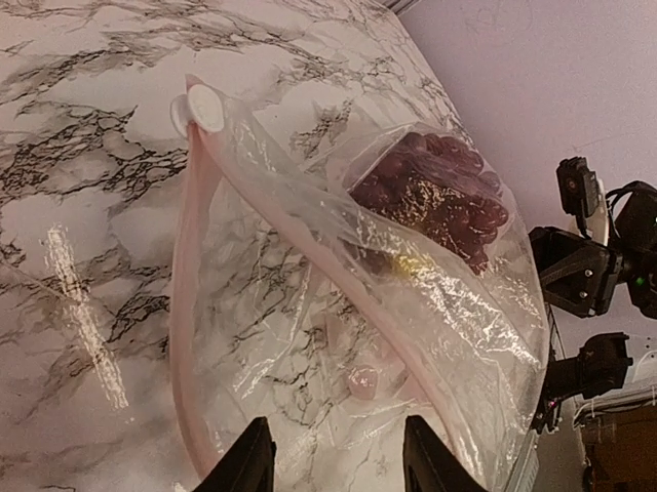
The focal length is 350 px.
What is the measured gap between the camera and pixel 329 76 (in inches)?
12.87

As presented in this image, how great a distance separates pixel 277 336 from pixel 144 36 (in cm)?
22.7

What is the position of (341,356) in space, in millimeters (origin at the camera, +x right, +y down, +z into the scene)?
(4, 68, 220)

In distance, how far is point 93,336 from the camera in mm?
126

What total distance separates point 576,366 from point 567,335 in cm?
24.5

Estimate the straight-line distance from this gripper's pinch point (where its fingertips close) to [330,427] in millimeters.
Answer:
116

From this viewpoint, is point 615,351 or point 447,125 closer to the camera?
point 615,351

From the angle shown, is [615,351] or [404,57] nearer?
[615,351]

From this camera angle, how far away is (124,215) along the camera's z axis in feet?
0.502

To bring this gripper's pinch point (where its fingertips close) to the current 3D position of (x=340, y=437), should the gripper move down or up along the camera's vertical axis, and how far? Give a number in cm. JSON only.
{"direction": "down", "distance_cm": 6.3}

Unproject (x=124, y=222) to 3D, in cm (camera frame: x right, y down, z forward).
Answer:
(-10.6, -1.5, 15.2)

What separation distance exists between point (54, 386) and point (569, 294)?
366mm

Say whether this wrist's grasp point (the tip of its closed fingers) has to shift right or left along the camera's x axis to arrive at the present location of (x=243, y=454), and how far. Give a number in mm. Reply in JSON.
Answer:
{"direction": "left", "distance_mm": 22}

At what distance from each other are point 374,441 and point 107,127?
0.259 meters

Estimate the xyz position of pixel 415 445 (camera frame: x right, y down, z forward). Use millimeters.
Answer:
(20, 49, 77)

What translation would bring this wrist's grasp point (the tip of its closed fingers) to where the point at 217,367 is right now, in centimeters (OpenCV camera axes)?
(-6.1, 0.5, 7.0)

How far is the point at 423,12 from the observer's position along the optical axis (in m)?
0.608

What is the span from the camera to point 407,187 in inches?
8.14

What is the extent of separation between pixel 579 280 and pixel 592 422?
26.51 inches

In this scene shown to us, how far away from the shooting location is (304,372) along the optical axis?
19.8 centimetres

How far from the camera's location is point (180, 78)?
0.200 m

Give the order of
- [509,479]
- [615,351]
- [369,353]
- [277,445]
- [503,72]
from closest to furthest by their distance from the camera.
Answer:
[277,445] → [369,353] → [509,479] → [615,351] → [503,72]

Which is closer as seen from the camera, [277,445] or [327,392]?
[277,445]

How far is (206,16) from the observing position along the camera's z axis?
0.771 feet

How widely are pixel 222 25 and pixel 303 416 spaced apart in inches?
12.16

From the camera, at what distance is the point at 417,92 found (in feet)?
1.601

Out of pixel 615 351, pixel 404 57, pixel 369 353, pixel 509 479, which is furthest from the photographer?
pixel 404 57
